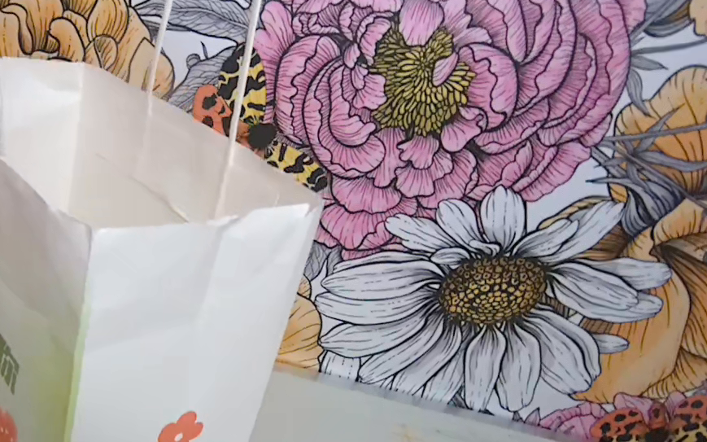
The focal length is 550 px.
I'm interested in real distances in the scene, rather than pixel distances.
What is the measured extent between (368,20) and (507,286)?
0.300m

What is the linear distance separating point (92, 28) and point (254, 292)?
1.208 ft

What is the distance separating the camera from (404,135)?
1.873 ft

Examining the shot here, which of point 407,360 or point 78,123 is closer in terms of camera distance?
point 78,123

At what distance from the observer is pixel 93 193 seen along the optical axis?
343 mm

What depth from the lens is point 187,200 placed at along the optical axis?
0.300 meters

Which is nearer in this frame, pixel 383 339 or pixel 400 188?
pixel 400 188

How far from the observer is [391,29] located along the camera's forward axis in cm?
53.4

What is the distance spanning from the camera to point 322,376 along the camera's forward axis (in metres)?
0.635

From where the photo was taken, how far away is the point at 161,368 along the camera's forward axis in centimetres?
20.2

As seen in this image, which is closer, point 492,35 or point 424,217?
point 492,35

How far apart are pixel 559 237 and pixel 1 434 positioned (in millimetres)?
561

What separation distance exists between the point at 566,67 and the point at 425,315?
0.258 metres

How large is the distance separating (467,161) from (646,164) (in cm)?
16.3

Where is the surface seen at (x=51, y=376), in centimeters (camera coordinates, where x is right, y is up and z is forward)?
(-10.5, -5.3, 17.4)

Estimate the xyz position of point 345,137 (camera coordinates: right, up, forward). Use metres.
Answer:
(-0.013, 0.076, 0.558)

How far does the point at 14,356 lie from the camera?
0.187 meters

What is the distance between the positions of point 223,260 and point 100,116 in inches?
7.57

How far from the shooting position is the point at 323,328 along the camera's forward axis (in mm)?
631

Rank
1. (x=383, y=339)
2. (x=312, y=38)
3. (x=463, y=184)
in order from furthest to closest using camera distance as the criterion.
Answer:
(x=383, y=339)
(x=463, y=184)
(x=312, y=38)

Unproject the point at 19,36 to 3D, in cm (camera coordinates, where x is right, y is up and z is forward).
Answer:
(-30.7, 16.6, 45.2)

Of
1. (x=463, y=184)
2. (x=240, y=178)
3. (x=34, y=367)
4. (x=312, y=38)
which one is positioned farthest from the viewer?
(x=463, y=184)

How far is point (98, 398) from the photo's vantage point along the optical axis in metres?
0.181
